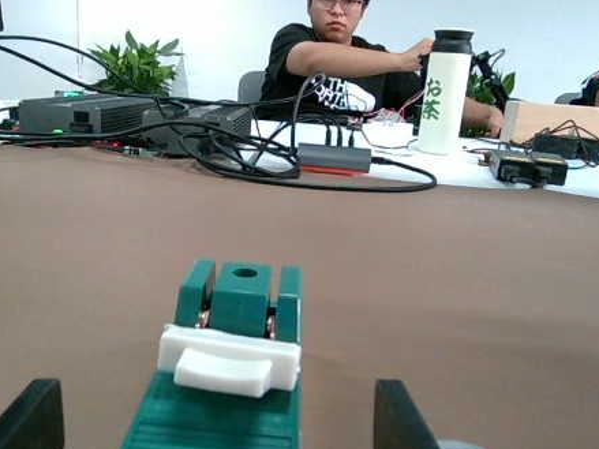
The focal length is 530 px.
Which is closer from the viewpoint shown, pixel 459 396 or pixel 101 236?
pixel 459 396

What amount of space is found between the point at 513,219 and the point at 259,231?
250mm

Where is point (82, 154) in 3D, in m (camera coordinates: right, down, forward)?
(-0.263, -0.084, 0.623)

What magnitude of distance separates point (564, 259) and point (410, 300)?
16.3 centimetres

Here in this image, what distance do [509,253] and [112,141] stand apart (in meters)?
0.490

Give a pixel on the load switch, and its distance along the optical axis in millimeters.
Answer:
(212, 433), 133 millimeters

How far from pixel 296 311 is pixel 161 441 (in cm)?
6.2

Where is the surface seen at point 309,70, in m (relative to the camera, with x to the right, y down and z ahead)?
(0.029, -0.499, 1.705)

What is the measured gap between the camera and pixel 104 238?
0.353 m

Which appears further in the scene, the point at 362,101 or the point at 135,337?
the point at 362,101

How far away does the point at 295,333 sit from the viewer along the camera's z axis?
17.4 cm

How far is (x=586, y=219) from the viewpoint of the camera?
1.733 ft

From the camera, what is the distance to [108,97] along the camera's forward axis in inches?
32.32

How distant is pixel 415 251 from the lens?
0.389m

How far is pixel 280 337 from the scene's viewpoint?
0.173m

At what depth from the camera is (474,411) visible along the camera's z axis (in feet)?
0.680

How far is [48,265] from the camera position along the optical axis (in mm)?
301

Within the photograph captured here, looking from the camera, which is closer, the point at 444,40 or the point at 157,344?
the point at 157,344
